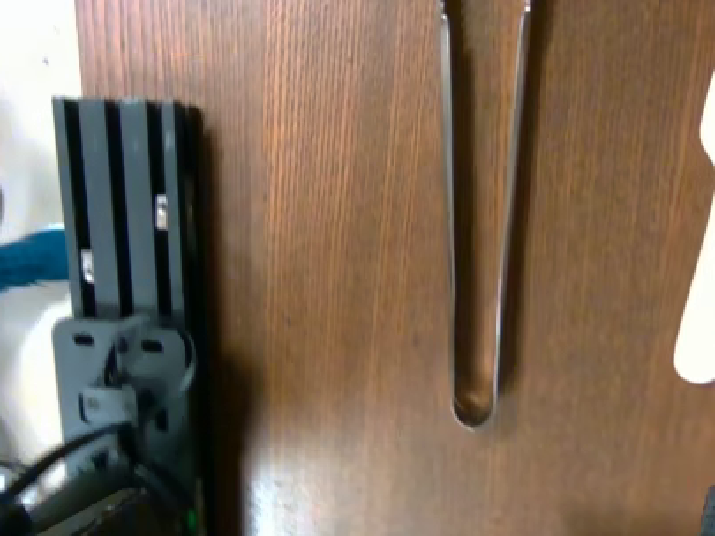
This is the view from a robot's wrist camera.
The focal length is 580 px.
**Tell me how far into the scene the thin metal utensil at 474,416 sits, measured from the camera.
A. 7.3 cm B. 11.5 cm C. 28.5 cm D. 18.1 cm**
C

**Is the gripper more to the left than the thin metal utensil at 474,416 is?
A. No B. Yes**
B

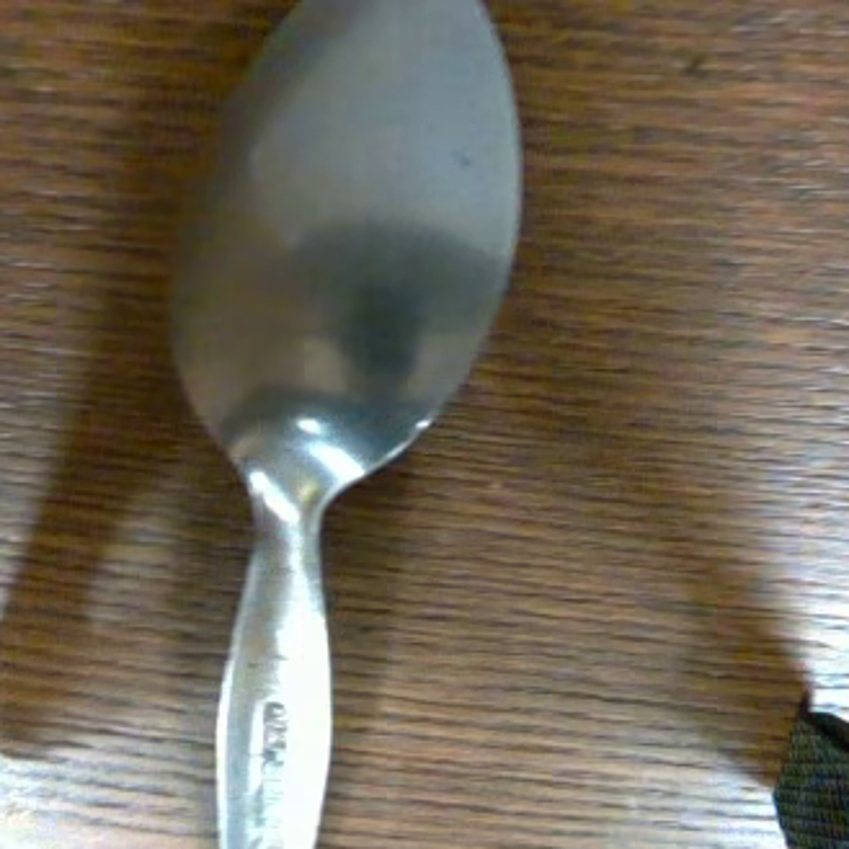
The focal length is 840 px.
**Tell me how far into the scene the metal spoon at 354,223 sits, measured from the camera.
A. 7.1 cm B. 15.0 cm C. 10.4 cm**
A

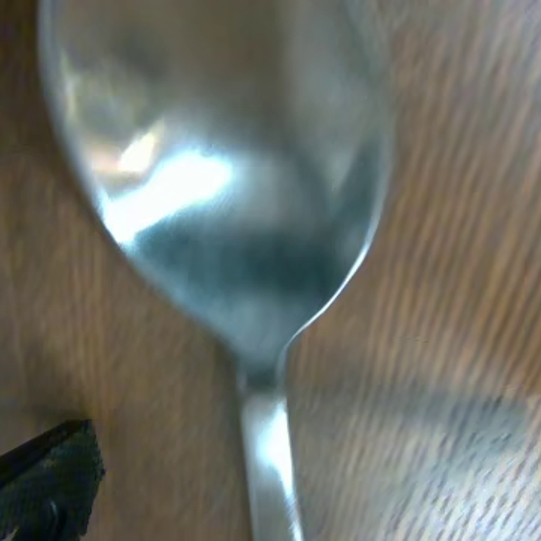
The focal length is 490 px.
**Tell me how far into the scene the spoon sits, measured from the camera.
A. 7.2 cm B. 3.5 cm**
A

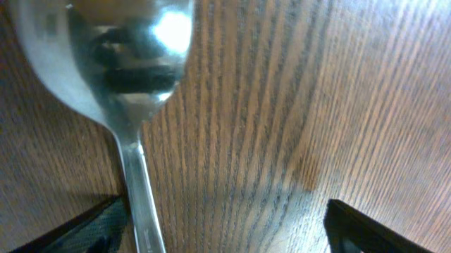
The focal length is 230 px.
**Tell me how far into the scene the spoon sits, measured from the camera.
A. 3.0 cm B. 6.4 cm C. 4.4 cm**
B

